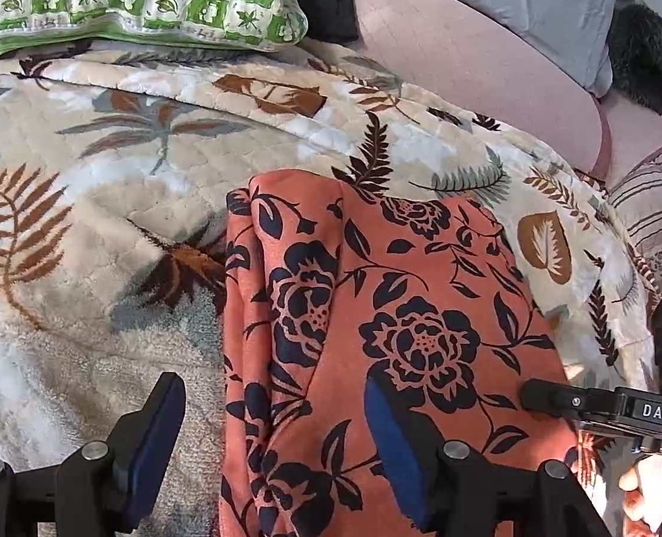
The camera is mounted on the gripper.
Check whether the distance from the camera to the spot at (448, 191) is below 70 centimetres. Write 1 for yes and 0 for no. 1
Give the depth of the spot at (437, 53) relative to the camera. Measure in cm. 50.8 centimetres
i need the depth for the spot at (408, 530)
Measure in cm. 13.5 centimetres
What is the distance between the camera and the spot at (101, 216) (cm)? 20.7 centimetres
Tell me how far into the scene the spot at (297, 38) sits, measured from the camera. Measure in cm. 38.6 centimetres
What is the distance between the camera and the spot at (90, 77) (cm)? 28.7 centimetres
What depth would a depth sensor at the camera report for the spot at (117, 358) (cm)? 15.9 centimetres
